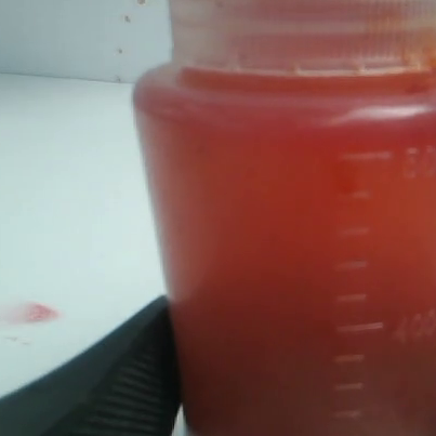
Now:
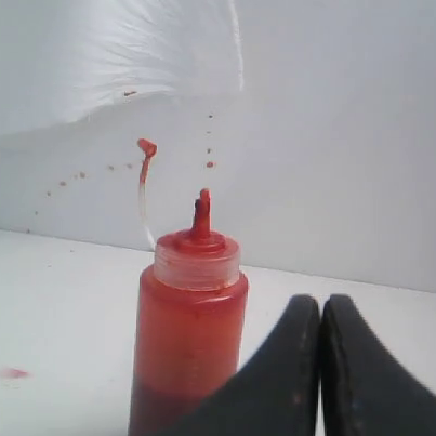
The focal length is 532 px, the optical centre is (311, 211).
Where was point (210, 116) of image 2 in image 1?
out of view
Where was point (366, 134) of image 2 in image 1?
out of view
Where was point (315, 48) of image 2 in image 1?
out of view
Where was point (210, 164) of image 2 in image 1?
out of view
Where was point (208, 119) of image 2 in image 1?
out of view
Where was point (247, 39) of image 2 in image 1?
out of view
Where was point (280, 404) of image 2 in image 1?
on the gripper
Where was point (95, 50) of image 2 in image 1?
out of view
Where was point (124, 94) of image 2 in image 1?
out of view
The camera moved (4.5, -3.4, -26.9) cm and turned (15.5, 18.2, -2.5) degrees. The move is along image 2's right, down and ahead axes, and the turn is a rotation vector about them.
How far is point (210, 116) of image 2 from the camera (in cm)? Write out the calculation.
Same point in image 1: out of view, so can't triangulate
Depth ≈ 68.2 cm
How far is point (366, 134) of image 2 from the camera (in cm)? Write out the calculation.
Same point in image 1: out of view, so can't triangulate
Depth ≈ 68.2 cm
